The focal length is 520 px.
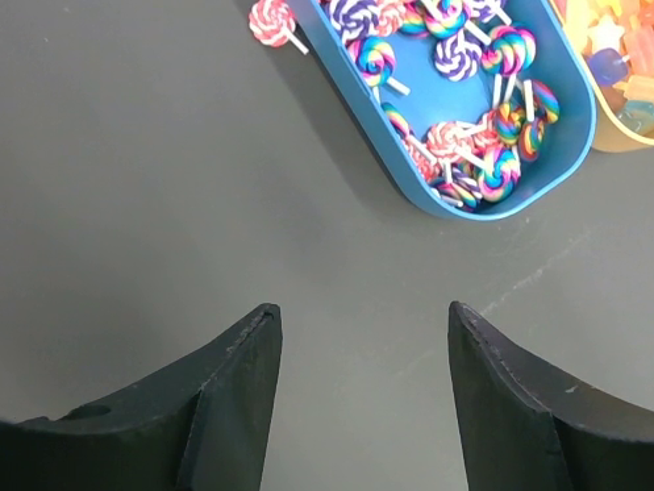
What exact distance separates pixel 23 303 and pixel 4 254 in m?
0.024

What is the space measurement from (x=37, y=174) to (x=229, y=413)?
20.2 cm

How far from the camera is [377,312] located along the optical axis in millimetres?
275

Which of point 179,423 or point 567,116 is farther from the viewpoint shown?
point 567,116

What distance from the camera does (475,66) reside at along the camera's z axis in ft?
0.886

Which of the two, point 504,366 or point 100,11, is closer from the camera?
point 504,366

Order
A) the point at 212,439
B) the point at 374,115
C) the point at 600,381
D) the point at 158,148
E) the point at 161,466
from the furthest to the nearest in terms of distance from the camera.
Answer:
the point at 600,381
the point at 158,148
the point at 374,115
the point at 212,439
the point at 161,466

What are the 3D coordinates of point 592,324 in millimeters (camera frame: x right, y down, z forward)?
(158, 47, 295)

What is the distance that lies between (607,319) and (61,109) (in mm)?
316

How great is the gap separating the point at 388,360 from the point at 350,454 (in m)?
0.055

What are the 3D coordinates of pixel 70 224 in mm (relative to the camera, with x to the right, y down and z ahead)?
(-122, -10, 251)

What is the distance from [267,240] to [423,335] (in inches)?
3.88

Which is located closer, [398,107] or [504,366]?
[504,366]

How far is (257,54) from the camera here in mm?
262

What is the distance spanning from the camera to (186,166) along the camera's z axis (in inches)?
10.16

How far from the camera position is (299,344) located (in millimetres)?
269

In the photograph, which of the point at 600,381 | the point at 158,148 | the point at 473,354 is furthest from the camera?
the point at 600,381

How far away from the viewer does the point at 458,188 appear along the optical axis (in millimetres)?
251

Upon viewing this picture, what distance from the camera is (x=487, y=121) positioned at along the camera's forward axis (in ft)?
0.893

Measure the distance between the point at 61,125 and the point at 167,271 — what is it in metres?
0.084

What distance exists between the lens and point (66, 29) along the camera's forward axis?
0.816 feet

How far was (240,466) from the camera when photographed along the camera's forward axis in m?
0.104

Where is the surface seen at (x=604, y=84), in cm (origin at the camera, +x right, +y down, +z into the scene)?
(15.3, -8.9, 27.3)
